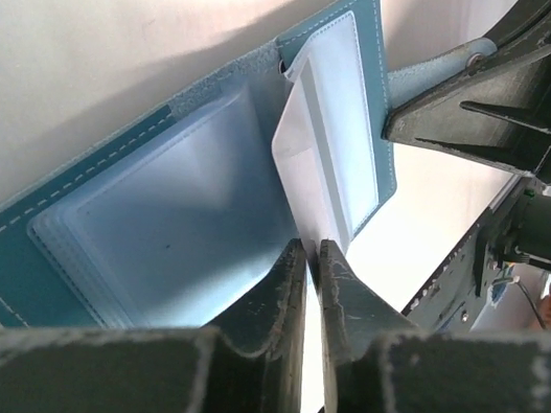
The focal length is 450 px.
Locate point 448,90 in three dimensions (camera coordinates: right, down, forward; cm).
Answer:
(7.7, -5.2, 19.2)

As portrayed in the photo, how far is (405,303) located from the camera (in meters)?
0.299

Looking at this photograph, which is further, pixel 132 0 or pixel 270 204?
pixel 270 204

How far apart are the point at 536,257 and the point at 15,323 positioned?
440 mm

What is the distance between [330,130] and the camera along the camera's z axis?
0.162 metres

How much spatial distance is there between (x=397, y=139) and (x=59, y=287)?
150mm

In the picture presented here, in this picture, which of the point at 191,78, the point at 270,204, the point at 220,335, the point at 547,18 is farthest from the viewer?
the point at 547,18

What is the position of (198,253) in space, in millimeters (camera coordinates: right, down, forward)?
(-22, 14, 133)

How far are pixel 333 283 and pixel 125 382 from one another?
73mm

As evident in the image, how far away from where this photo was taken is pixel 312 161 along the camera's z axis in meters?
0.151

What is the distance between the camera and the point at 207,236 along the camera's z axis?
5.28 inches

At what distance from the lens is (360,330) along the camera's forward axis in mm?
75

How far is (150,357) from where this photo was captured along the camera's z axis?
0.111 feet

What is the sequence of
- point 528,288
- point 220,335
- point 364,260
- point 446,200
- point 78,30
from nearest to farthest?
point 220,335
point 78,30
point 364,260
point 446,200
point 528,288

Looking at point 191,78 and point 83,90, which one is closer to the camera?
point 83,90

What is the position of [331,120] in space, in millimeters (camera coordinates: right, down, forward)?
(21, -31, 162)

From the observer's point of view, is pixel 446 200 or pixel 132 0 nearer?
pixel 132 0

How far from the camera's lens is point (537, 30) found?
0.184 meters

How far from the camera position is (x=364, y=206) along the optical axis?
0.204 meters

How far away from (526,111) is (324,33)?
11.6cm

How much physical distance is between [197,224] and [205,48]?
2.00 inches

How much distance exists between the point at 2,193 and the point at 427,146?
0.170 meters

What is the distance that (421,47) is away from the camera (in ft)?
0.740
